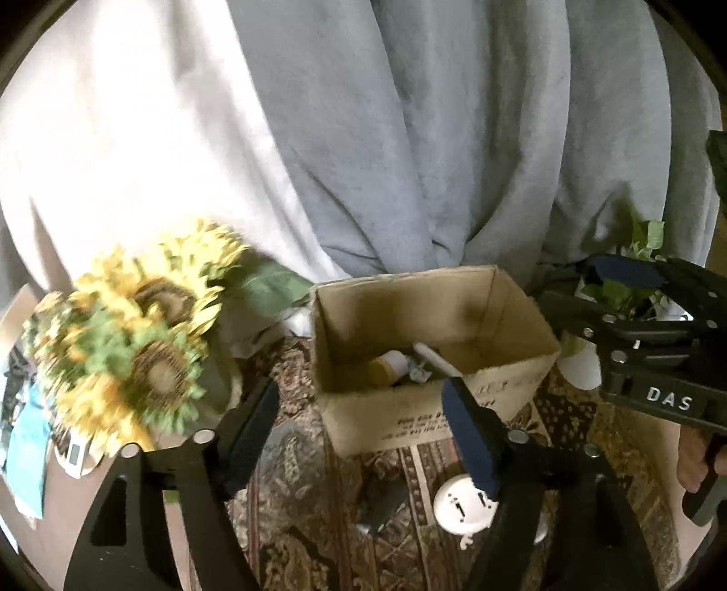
Estimate how far from the lens the white stick is. Give it in inches. Just the number.
14
Is the open cardboard box near [514, 364] further back in the scene than the surface at [334, 177]?
no
